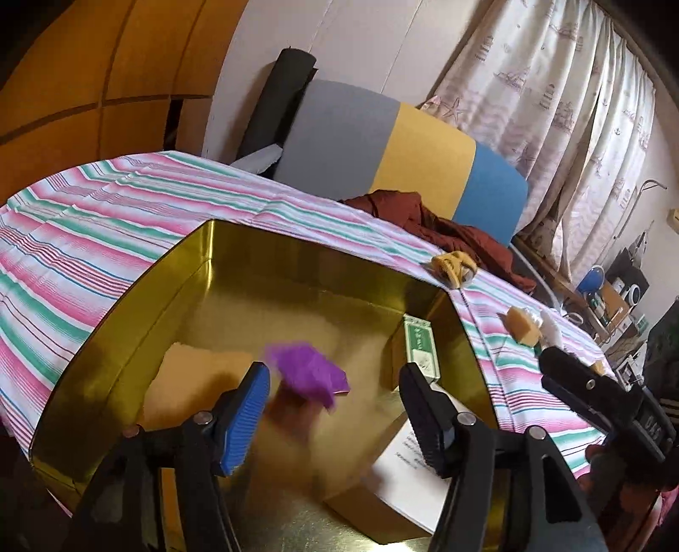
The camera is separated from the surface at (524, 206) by 42 in.
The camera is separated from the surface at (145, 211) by 12 in.
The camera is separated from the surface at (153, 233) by 11 in.
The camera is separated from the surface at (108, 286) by 7 in.
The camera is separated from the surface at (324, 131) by 34 in.
